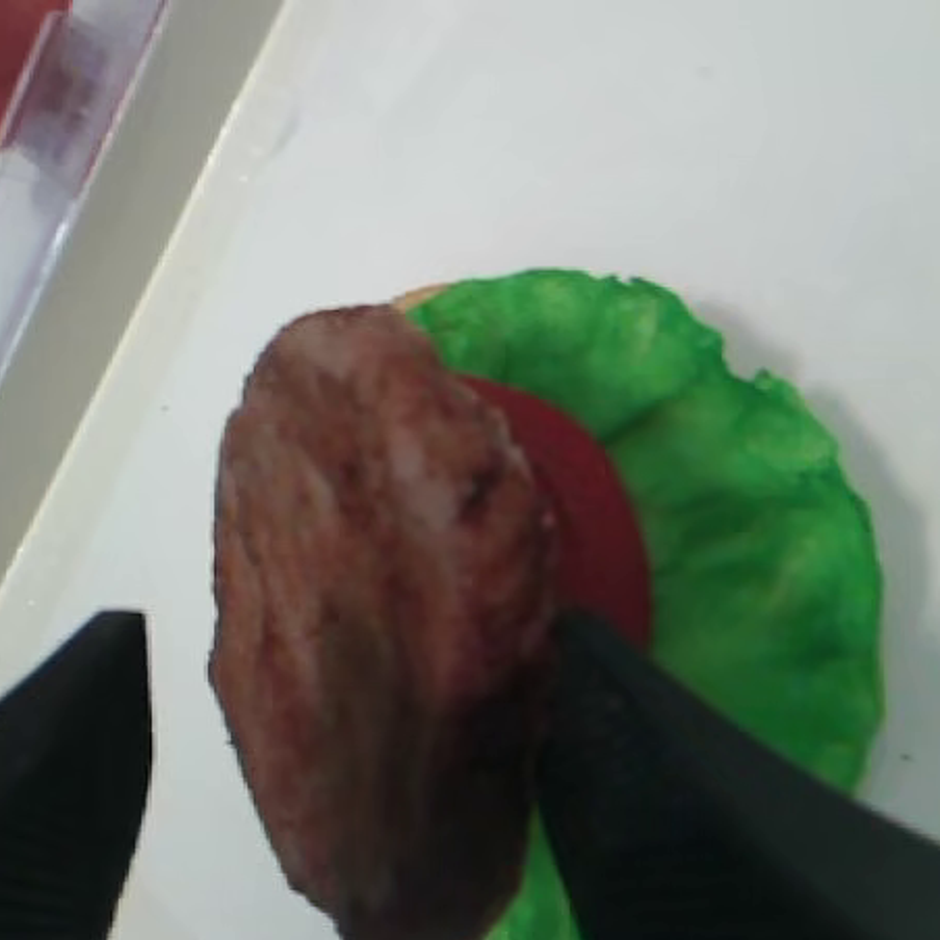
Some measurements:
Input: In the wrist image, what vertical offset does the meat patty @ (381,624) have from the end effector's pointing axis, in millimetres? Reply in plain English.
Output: Approximately 12 millimeters up.
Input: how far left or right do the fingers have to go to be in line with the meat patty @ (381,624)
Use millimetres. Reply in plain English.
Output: Approximately 4 millimeters right.
